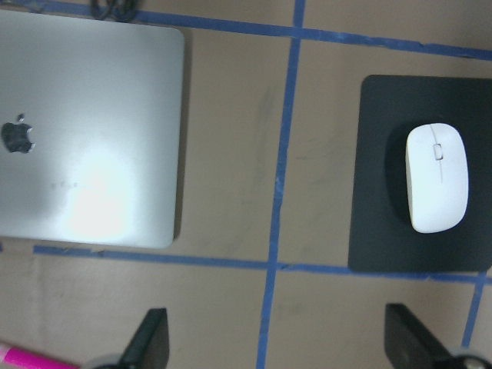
In the eye-in-hand camera, how far vertically is the mouse from the gripper's approach line in mm? A rough figure will do.
Answer:
71 mm up
Which direction, left or right, aligns the end effector with the mouse?
Answer:
Right
Tell me whether the jaws would still fall short of the mouse once pushed 330 mm along their axis. Yes or no?
Answer:
No
